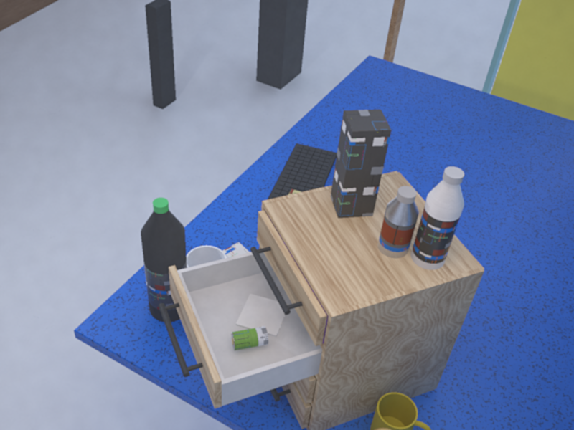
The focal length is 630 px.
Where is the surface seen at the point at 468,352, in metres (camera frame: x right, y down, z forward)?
(0.398, 0.302, 1.383)

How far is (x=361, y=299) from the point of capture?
1003 mm

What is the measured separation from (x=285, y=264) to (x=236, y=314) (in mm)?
167

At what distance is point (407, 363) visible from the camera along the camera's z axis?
3.866 feet

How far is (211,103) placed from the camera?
3.605 m

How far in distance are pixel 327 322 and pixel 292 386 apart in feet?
0.884

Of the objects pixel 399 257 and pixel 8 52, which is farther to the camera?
pixel 8 52

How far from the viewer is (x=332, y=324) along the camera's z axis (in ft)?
3.234

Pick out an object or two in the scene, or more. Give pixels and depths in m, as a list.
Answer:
- battery (250, 338): 1.105 m
- box (359, 162): 1.064 m

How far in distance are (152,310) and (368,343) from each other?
0.532m

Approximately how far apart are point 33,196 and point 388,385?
7.269ft

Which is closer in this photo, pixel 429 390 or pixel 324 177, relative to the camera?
pixel 429 390

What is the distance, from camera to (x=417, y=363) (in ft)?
3.922

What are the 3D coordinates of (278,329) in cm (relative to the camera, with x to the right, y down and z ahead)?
(-1.6, 21.0, 115.6)

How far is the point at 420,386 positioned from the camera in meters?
1.268

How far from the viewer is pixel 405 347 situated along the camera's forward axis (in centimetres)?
113.4

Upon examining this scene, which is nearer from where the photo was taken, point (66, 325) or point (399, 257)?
point (399, 257)

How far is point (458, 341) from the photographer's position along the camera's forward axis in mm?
1404
